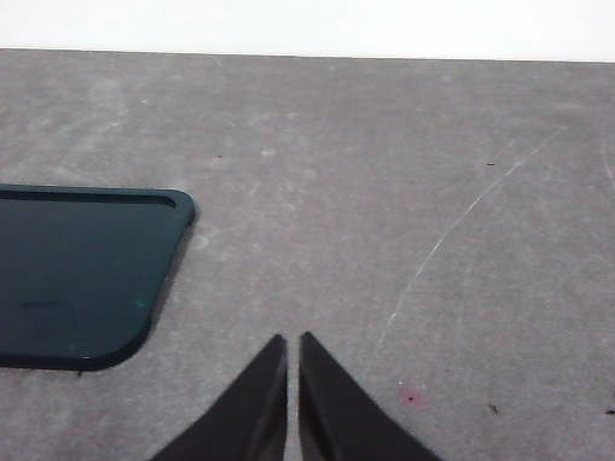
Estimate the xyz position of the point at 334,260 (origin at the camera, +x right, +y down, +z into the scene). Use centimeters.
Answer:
(1.7, 1.9, 34.2)

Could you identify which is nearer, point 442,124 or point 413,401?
point 413,401

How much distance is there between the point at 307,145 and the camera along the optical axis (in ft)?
1.570

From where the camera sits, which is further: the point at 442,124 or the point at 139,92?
the point at 139,92

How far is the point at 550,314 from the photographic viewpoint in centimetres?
30.7

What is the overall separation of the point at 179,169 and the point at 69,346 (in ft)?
0.653

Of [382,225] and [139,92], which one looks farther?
[139,92]

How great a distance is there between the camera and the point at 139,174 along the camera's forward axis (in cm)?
42.7

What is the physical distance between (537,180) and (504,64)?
0.302m

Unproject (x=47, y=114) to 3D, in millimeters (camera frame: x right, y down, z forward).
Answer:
(-253, -114, 523)

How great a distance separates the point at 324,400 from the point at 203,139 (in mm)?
419

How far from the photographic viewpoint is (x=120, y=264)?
0.327m

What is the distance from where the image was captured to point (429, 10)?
2.151ft

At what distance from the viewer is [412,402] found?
25.4cm

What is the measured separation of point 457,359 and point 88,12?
2.038 ft

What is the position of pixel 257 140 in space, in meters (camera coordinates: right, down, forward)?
(-0.044, -0.081, 0.484)

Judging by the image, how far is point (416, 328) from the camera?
0.294 meters

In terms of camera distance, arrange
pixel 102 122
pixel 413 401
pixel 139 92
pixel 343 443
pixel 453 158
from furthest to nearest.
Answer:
pixel 139 92 > pixel 102 122 > pixel 453 158 > pixel 413 401 > pixel 343 443

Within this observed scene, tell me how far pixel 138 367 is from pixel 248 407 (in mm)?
196

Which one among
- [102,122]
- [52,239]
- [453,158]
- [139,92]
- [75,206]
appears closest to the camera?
[52,239]

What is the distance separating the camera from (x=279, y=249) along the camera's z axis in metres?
0.350

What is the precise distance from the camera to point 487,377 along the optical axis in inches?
10.55

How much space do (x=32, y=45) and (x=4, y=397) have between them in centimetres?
58.6
